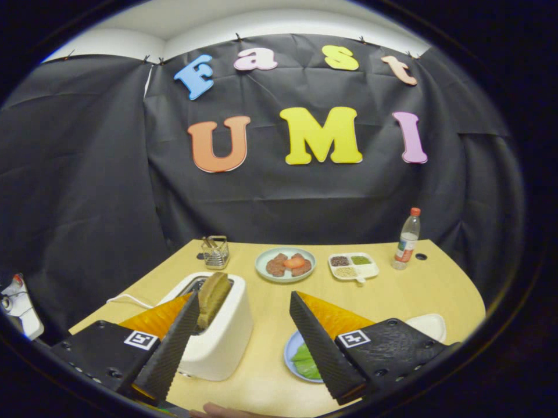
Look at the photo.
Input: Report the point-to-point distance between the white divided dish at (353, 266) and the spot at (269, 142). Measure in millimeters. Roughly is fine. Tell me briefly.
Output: Approximately 669 mm.
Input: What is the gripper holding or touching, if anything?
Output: Nothing is held between the two gripper fingers, though the left one is close to or touching the bread in the toaster.
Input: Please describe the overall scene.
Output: A pale wooden table is set with food dishes, a white appliance and a clear bottle with a red cap. Behind it hangs a black curtain decorated with large colorful letters. Two gripper fingers reach in from the bottom of the view.
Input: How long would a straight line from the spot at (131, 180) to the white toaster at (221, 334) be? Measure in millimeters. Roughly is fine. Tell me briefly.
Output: 935 mm
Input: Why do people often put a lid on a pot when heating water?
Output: A lid traps heat and steam, so the water heats up faster.
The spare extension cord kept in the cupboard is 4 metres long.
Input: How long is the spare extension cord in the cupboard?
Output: The spare extension cord is 4 metres long.
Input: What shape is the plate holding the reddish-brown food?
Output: Round
